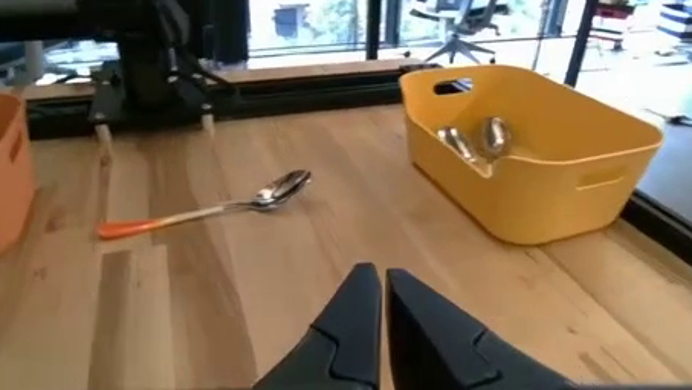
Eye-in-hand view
Along the camera's viewing axis, the spot at pixel column 668, row 6 is 3.86 meters out.
From the viewpoint of this photo, the spot at pixel column 575, row 355 is 0.29 meters away.
Seen from the camera, the spot at pixel column 445, row 9 lies at a depth of 3.31 meters.
Comparing how far the spot at pixel column 287, row 315 and the spot at pixel column 610, row 55 are from the camera, the nearer is the spot at pixel column 287, row 315.
